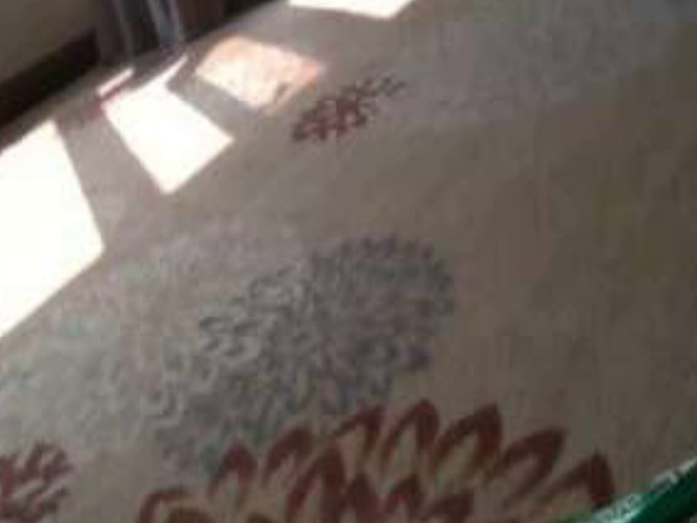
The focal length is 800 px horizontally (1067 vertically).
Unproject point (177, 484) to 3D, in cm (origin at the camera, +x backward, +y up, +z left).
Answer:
(-70.8, -15.0, 15.2)

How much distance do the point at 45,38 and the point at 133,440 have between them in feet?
6.944

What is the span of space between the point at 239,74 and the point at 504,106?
0.880 metres

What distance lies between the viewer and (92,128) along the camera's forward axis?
199.5 cm

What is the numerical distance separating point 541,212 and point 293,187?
1.413 ft

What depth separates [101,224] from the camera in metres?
1.372

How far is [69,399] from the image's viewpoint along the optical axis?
0.916m

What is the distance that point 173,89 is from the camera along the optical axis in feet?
6.493

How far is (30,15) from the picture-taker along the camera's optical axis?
8.568ft

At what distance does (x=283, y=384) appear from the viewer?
77.4cm

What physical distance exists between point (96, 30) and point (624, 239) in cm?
221.5

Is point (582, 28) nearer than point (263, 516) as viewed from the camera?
No

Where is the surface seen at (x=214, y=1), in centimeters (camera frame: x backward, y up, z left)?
(-244.9, 58.7, 40.4)

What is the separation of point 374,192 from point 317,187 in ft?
0.375

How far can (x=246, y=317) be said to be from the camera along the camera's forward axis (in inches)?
35.93

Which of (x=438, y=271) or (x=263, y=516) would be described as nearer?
(x=263, y=516)

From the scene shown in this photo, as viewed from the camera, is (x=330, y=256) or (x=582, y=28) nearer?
(x=330, y=256)

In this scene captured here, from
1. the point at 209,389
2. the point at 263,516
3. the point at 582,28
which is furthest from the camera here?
the point at 582,28

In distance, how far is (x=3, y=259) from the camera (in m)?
1.437

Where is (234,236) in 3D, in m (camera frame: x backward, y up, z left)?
(-1.108, 0.024, 0.157)

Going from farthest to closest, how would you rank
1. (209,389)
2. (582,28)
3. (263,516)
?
(582,28) → (209,389) → (263,516)

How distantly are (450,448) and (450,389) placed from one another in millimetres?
65

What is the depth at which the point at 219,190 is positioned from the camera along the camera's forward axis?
1.276 meters
